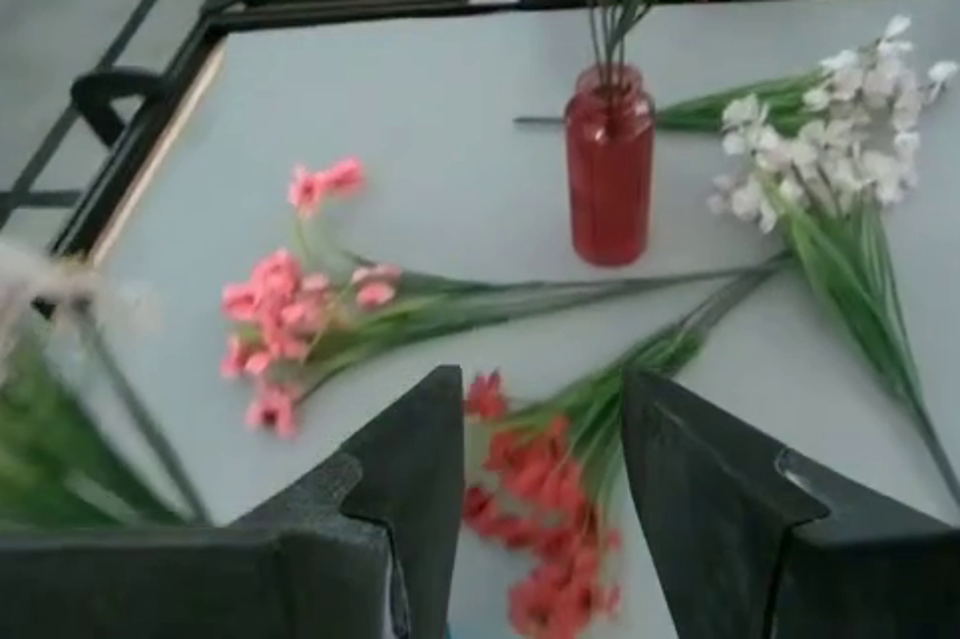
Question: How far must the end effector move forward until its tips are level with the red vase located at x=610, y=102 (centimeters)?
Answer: 26.8 centimeters

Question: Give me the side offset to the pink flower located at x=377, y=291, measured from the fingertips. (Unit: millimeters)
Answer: left: 83 millimeters

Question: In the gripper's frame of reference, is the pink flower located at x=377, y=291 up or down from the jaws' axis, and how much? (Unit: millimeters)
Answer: down: 98 millimeters

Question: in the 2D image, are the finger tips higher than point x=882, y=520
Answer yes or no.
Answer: yes

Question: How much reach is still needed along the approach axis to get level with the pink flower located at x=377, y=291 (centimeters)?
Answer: 31.7 centimeters

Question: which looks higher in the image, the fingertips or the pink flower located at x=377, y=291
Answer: the pink flower located at x=377, y=291

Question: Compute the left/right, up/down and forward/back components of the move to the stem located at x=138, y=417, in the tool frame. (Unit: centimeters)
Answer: left: 23.7 centimeters / down: 16.9 centimeters / forward: 27.0 centimeters

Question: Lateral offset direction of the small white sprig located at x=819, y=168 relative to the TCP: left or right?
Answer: right

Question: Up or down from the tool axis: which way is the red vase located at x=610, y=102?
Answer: up

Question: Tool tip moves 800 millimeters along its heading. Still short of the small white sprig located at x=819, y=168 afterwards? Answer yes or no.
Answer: no

